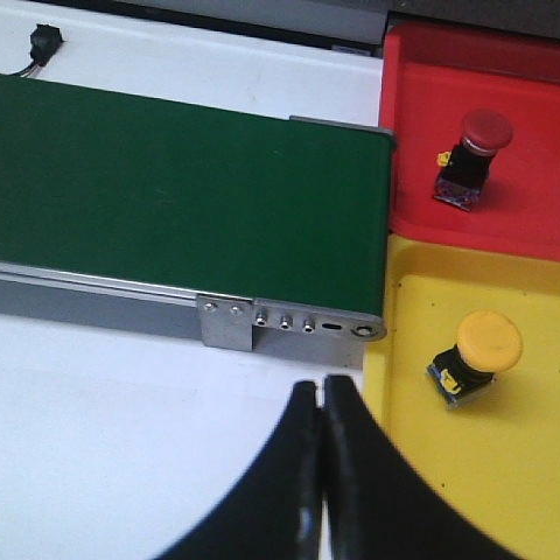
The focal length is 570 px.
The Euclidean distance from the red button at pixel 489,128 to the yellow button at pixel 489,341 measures 17 centimeters.
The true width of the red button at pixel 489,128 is 4 centimeters.
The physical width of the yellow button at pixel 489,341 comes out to 4 centimeters.
